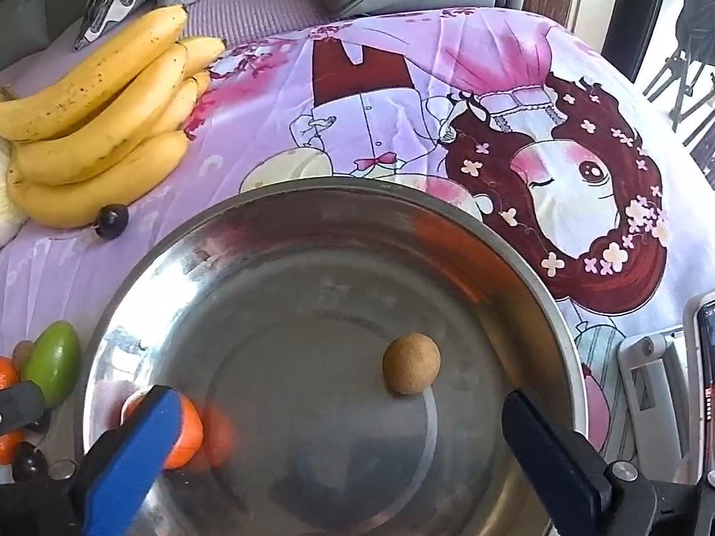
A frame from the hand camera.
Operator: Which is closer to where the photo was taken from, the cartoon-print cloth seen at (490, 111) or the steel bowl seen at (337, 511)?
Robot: I'd say the steel bowl.
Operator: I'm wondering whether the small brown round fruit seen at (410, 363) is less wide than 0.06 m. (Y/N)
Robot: Y
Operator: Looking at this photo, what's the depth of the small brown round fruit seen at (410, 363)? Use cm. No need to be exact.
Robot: 15 cm, roughly.
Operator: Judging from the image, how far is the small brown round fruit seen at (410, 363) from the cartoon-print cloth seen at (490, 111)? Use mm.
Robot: Somewhere around 193 mm.
